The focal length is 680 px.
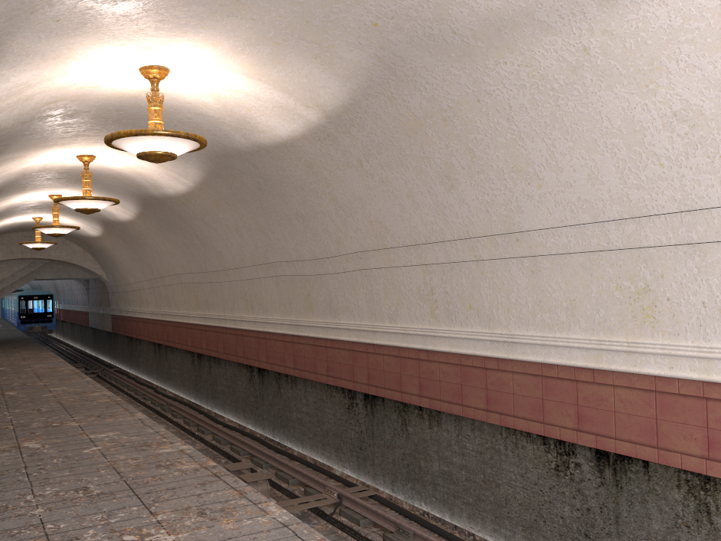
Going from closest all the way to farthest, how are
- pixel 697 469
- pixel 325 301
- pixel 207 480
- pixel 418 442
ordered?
pixel 697 469, pixel 207 480, pixel 418 442, pixel 325 301

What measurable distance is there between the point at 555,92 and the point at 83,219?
1662 cm

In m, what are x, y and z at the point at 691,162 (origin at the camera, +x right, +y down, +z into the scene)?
(2.23, -0.72, 4.59)

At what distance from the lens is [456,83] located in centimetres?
563

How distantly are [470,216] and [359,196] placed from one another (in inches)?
71.4

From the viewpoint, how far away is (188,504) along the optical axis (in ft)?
18.1

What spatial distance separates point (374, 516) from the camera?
7.71 m

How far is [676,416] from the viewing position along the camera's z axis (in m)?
5.06

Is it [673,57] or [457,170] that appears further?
[457,170]

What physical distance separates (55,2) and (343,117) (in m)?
3.06

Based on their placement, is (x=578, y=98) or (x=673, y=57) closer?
(x=673, y=57)

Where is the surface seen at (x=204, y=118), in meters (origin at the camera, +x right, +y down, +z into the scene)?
(-1.95, -1.90, 8.50)

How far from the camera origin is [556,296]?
19.8 ft

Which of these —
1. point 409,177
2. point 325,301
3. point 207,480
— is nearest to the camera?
point 207,480

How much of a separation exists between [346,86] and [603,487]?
14.1 feet

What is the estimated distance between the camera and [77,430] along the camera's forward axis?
342 inches

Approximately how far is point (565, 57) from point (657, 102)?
2.27 ft

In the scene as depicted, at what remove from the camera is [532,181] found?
229 inches

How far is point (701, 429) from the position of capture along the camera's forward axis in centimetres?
489

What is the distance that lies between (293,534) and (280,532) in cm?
12

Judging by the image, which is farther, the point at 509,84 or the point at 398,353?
the point at 398,353

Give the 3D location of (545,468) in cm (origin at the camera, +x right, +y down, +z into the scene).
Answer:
(174, 186, 636)

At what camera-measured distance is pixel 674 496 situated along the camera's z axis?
205 inches
